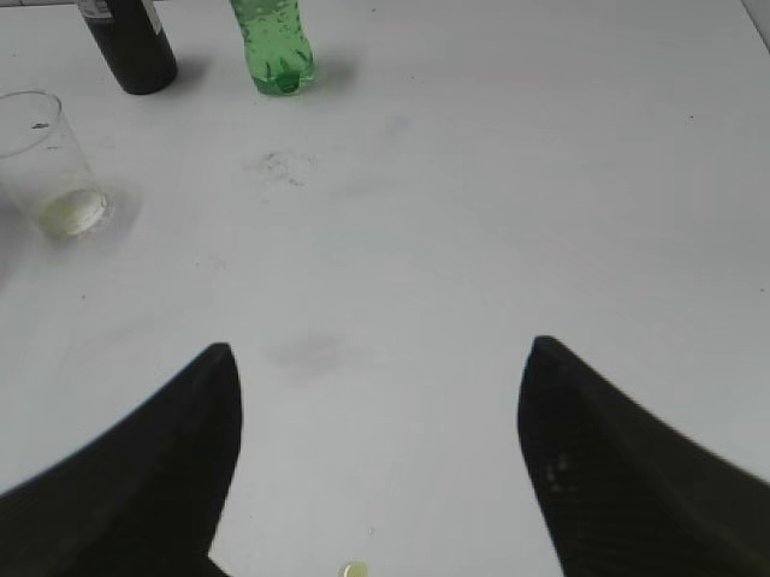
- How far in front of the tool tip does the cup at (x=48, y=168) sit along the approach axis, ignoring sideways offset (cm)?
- 31 centimetres
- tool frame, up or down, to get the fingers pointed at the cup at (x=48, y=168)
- down
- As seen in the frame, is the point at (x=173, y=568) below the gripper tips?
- yes
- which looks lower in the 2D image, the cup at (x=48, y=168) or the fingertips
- the fingertips
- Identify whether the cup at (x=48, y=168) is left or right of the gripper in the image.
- left
